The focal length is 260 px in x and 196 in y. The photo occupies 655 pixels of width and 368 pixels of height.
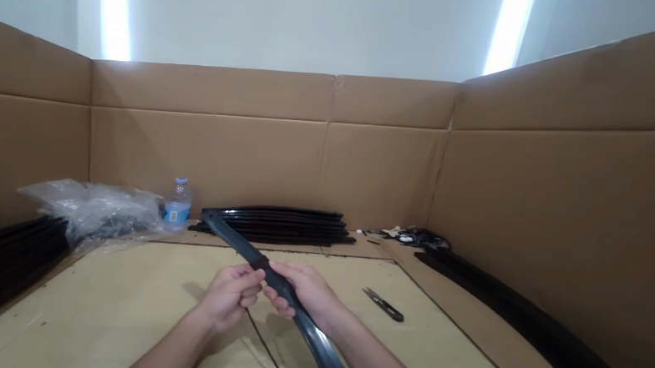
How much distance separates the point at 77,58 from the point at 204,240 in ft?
2.410

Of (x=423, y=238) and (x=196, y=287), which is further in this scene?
(x=423, y=238)

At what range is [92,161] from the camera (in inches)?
26.49

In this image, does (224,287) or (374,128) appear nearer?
(224,287)

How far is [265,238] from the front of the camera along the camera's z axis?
752mm

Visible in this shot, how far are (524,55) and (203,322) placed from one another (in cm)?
132.7

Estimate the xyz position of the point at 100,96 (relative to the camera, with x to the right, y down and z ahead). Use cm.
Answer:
(-65.3, -33.5, 60.3)

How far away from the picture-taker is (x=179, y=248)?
61.9cm

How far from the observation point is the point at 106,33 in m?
0.671

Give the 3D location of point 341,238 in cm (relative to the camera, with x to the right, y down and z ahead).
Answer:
(3.1, 20.5, 83.7)

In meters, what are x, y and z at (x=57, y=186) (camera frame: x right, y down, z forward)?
(-0.658, 0.018, 0.516)

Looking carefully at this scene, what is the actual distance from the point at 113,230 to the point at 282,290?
0.492 meters

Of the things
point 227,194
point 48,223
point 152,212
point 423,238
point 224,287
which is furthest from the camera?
point 423,238

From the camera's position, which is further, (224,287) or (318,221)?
(318,221)

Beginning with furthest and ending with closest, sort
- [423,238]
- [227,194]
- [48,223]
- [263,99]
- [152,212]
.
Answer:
[423,238] → [227,194] → [263,99] → [152,212] → [48,223]

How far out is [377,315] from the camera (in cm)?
54.2

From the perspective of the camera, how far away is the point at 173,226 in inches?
26.68

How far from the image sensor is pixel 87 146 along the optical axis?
2.145ft

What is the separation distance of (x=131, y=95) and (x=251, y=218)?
0.600 metres

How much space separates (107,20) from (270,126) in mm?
770

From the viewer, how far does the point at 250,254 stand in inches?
15.97

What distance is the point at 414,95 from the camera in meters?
0.825

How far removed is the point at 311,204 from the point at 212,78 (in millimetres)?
591
